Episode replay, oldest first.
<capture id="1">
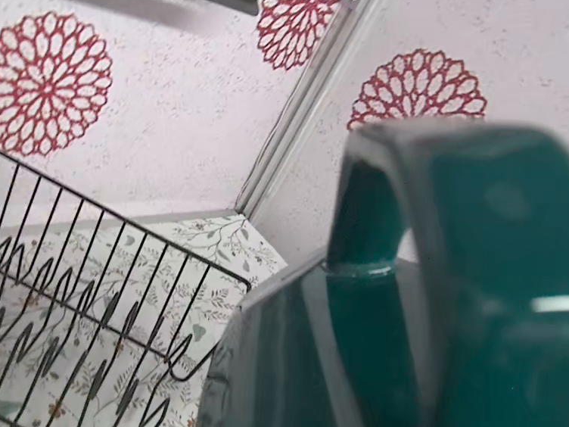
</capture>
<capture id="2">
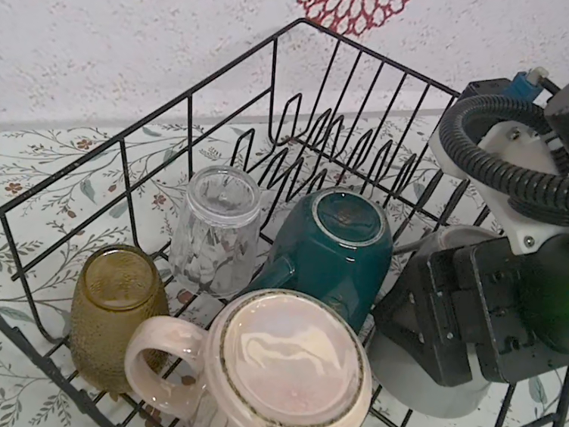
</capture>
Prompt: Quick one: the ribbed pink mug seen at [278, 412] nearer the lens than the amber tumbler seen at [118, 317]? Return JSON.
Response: {"estimate": true}

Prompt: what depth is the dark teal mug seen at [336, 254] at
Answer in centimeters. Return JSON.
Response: {"estimate_cm": 31.3}

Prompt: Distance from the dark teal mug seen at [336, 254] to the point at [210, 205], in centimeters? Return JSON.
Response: {"estimate_cm": 10.5}

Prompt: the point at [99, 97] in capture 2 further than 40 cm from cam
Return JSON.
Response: {"estimate": true}

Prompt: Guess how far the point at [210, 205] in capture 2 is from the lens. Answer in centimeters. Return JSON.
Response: {"estimate_cm": 36.7}

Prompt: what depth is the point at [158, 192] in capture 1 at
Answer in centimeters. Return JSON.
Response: {"estimate_cm": 77.5}

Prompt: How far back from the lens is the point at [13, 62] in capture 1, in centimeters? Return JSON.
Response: {"estimate_cm": 48.4}

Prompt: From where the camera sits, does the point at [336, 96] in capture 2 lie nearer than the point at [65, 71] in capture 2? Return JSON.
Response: {"estimate": false}

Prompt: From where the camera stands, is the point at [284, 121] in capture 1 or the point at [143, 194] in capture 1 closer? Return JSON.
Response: {"estimate": "point at [143, 194] in capture 1"}

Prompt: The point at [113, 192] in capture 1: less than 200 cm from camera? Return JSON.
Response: {"estimate": true}

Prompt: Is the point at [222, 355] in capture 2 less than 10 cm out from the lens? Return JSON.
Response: {"estimate": false}

